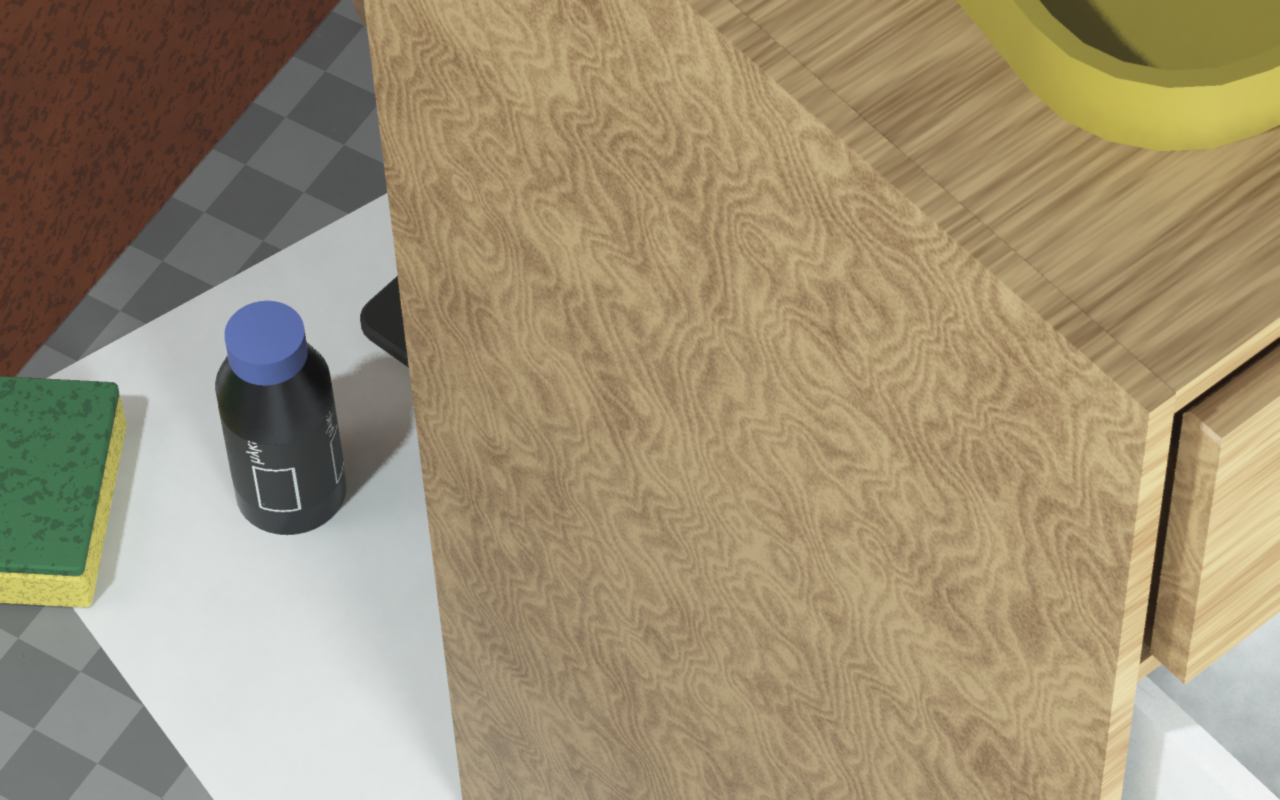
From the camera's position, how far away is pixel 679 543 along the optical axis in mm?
1163

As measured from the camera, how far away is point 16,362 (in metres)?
2.008

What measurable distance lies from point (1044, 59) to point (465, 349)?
32.9cm

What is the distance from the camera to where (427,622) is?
1.543 metres

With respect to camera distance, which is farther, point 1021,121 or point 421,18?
point 421,18

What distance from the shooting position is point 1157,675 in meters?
1.110

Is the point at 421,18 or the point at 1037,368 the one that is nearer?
the point at 1037,368

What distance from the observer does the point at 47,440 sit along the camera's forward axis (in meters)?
1.564

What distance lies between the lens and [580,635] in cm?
127.7

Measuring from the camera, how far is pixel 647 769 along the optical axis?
1296 mm

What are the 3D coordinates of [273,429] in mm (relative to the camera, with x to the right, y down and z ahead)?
(-138, 11, 1512)

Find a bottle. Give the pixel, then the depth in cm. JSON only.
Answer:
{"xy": [279, 422], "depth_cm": 151.1}

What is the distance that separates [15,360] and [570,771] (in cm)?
72.0

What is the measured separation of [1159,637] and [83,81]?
3.519 feet

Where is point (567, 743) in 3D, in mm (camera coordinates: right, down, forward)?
(-24, 115, 1348)

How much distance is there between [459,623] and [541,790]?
0.236ft

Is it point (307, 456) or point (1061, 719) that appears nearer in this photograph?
point (1061, 719)

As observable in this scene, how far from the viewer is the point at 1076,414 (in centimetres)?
91.7
